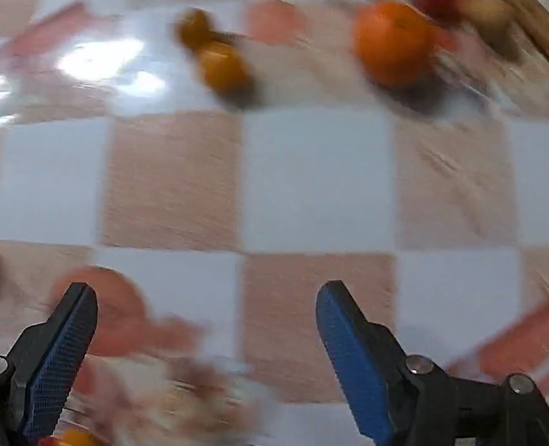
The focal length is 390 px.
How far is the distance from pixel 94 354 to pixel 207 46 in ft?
0.484

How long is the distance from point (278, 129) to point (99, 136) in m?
0.085

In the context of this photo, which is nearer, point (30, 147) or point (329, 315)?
point (329, 315)

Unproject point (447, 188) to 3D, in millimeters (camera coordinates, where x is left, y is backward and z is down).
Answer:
(-78, -161, -14)

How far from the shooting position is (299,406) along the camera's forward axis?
150mm

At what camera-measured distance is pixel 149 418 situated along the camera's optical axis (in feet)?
0.490

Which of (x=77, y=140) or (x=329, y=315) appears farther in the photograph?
(x=77, y=140)

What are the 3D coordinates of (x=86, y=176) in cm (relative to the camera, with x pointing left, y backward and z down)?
(8.8, -16.4, -2.1)

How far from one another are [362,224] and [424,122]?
0.057 metres

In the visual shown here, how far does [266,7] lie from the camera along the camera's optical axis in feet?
0.572

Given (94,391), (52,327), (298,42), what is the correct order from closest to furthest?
(52,327), (94,391), (298,42)

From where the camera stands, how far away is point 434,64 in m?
0.169

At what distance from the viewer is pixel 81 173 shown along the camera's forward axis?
165mm

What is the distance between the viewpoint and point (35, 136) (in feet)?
0.550

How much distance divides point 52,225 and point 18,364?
110 millimetres

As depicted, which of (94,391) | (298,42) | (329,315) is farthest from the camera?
(298,42)

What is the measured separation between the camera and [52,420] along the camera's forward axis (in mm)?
69

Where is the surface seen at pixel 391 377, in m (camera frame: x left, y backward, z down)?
(-0.027, -0.078, 0.034)

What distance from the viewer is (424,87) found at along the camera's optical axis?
0.167 meters

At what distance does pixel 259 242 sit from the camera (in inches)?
6.27

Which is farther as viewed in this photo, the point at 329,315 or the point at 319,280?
the point at 319,280

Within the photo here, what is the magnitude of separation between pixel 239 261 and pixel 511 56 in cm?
18.1
